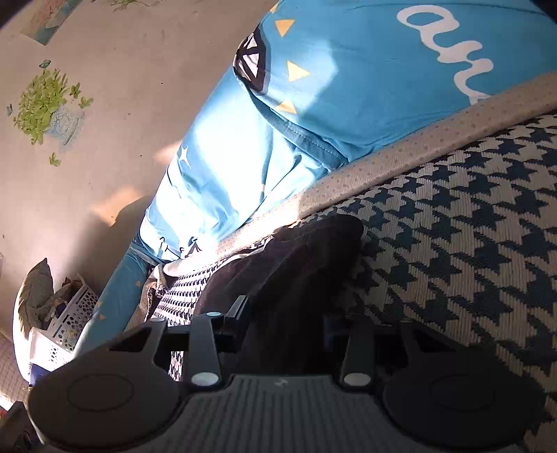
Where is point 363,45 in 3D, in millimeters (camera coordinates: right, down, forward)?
(62, -147, 145)

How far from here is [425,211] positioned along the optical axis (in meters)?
0.14

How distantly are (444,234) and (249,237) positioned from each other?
0.859 ft

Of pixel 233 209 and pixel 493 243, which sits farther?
pixel 233 209

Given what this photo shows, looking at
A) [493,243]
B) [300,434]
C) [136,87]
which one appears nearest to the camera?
[300,434]

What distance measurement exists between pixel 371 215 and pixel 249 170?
0.575 ft

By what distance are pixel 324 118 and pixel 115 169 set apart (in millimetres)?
911

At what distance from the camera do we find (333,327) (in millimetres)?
87

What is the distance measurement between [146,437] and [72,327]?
957mm

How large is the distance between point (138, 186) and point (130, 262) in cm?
31.2

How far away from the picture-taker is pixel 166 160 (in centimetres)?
85.0

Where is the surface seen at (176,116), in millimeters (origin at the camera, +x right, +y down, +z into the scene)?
(-376, -453, 806)

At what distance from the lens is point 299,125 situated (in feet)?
0.73

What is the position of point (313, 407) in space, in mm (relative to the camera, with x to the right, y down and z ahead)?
(7, 36, 48)

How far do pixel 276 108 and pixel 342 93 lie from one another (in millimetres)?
68

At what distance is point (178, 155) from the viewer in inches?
15.06

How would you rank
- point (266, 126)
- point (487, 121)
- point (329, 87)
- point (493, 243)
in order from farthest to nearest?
point (266, 126) → point (329, 87) → point (487, 121) → point (493, 243)

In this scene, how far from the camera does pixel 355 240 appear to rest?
0.15m

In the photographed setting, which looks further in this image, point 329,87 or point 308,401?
point 329,87

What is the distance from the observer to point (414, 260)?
0.411 ft

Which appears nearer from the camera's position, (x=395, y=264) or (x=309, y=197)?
(x=395, y=264)

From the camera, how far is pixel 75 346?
0.61 metres

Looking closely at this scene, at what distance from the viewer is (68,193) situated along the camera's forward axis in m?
0.78
